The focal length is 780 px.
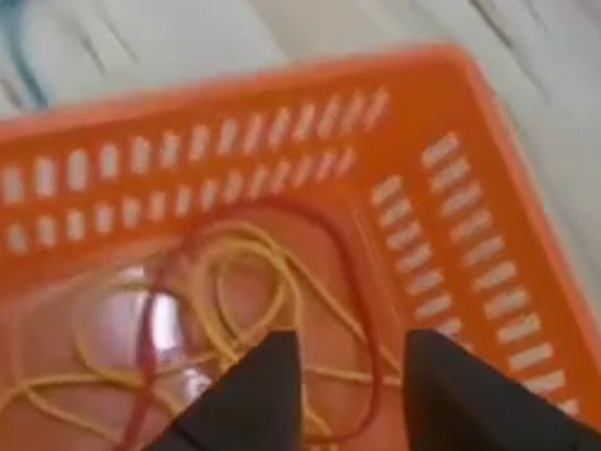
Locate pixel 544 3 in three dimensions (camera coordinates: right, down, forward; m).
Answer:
(0.091, -0.083, 0.293)

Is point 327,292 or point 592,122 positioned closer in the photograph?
point 327,292

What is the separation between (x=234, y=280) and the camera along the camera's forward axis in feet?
0.70

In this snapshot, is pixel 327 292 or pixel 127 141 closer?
pixel 127 141

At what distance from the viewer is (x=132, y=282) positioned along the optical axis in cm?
20.3

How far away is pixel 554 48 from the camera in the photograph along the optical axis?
0.29 m

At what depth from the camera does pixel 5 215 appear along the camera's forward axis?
0.566 ft

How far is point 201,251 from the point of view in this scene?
0.696 feet

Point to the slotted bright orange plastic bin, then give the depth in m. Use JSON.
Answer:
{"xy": [206, 246], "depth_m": 0.213}

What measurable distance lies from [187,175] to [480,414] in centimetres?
12.5

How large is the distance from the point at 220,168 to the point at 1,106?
0.07 meters

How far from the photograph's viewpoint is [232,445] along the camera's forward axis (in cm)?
7.1

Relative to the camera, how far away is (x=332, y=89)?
184 mm

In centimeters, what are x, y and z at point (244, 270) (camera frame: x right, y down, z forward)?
(-1.6, 1.2, 21.5)

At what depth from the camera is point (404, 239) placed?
0.725 feet

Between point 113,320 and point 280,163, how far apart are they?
0.06 meters

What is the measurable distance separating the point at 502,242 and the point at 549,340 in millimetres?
26

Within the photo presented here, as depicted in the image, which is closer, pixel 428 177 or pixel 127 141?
pixel 127 141
